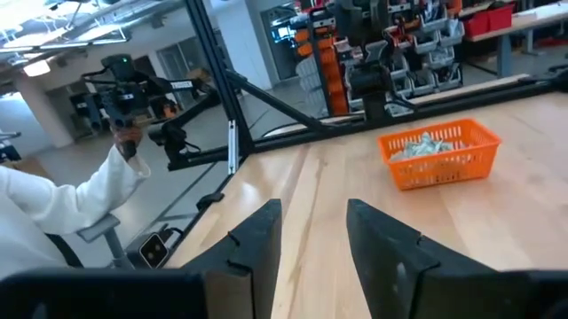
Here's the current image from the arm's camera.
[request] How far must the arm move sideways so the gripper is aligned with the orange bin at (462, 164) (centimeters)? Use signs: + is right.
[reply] 23.4
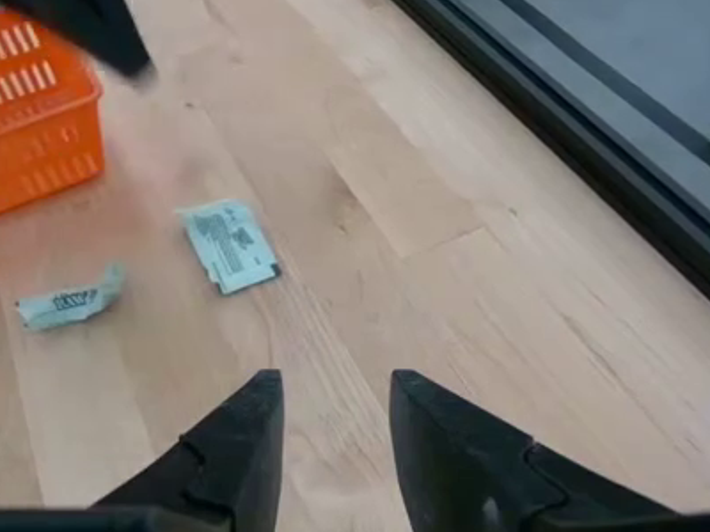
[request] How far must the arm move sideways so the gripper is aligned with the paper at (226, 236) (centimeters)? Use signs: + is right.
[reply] -3.8
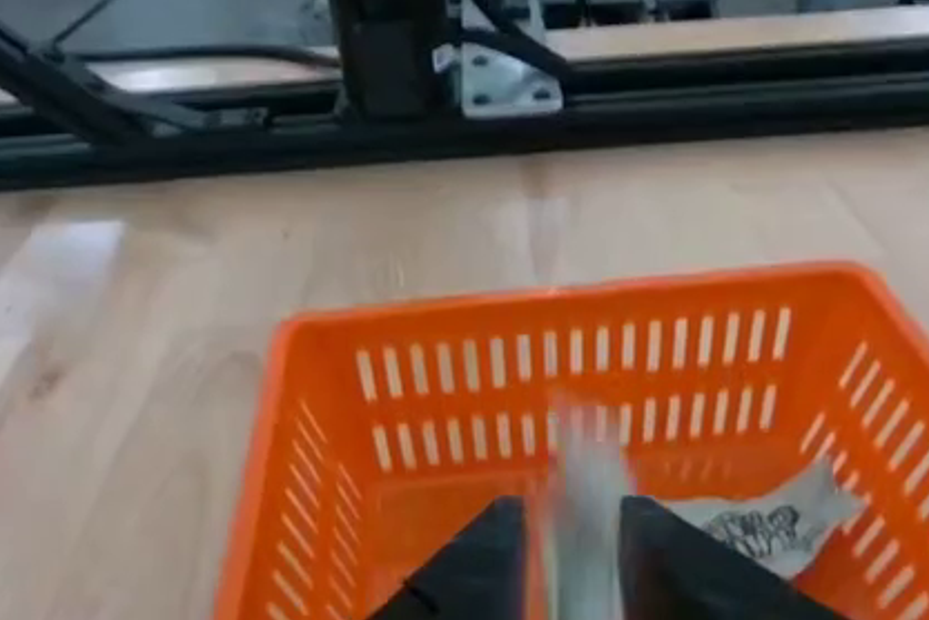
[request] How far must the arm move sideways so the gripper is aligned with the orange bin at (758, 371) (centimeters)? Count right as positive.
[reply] 6.0
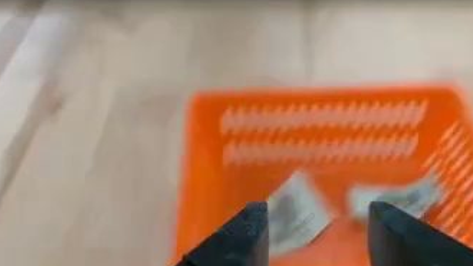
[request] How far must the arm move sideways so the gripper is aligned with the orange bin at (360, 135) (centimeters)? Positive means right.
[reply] 4.1
